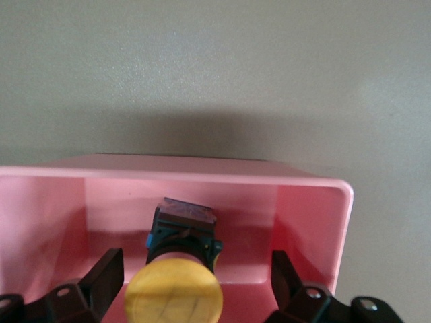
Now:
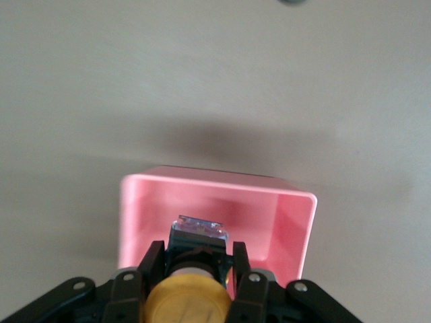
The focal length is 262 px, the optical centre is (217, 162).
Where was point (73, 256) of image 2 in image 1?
out of view
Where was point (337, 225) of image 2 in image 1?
[364, 225]
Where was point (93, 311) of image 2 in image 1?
on the gripper
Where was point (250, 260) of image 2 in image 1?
[244, 283]
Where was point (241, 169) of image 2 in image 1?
[221, 153]
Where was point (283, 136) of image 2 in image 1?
[281, 98]
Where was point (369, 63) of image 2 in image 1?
out of view
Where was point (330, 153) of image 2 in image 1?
[351, 120]
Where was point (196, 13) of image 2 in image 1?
out of view
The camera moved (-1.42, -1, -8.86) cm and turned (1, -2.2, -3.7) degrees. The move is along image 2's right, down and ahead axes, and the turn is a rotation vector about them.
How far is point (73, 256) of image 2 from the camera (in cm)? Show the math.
In image 1: out of view, so can't triangulate
Estimated depth ≈ 26.7 cm
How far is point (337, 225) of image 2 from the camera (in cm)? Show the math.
In image 1: (364, 225)
Lens distortion: small
Corrected for the turn = (364, 225) rotated by (-1, 2.2, 3.7) degrees = (374, 241)
Shift in x = 374 - 337 = 37 px
Pixels from centre = 374 - 217 = 157 px
Depth = (focal length · move right - pixels from centre · move ahead) / shift = (262 · (-1.42) - 157 · (-8.86)) / 37 = (-372.04 - (-1391.02)) / 37 = 1018.98 / 37 = 27.5 cm
